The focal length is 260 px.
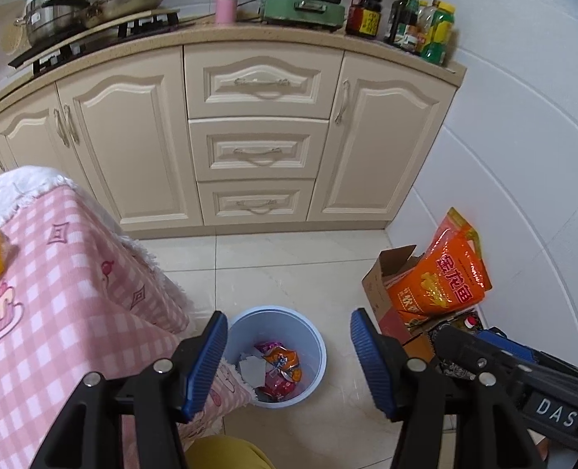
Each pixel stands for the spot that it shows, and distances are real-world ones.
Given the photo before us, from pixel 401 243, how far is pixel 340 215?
0.304 m

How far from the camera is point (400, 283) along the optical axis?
79.7cm

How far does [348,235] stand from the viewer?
1132mm

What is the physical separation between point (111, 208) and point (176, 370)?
97.6 centimetres

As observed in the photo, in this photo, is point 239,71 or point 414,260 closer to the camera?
point 239,71

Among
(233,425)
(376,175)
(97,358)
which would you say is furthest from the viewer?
(376,175)

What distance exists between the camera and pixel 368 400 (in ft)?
2.260

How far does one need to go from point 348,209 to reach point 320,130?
39.4 cm

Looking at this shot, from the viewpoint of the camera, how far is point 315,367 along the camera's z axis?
1.911 ft

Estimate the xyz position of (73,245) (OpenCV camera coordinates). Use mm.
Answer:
(-151, 5, 133)

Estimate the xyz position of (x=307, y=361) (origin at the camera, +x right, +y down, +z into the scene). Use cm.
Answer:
(5.4, 35.7, 66.1)

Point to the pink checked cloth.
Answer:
[56,304]

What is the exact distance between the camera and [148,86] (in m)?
0.515

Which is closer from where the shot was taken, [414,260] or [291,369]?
[291,369]

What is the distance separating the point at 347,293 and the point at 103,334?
3.001ft

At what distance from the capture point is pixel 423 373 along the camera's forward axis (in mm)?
66

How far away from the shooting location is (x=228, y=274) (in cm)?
93.9

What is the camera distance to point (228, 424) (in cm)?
59.6
